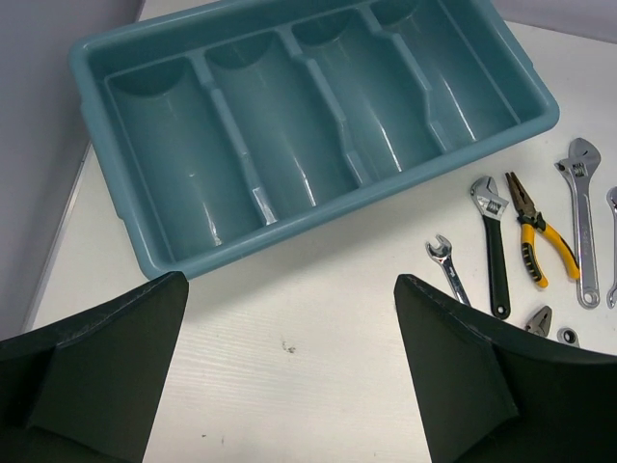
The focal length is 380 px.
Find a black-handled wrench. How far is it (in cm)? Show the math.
Pixel: (492, 206)
Edges: (486, 176), (509, 315)
Size in pixels = sqrt((509 - 486)^2 + (315 - 176)^2) = 141 px
Real size: about 18.5 cm
Distance from the camera = focal length * real size / size in pixels = 380 * 18.5 / 141 = 49.9 cm
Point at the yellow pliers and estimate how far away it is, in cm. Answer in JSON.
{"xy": [532, 221], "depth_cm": 49.2}
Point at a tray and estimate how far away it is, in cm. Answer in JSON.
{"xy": [247, 121], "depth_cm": 48.1}
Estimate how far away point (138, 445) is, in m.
0.107
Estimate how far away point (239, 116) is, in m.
0.482
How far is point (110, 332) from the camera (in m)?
0.091
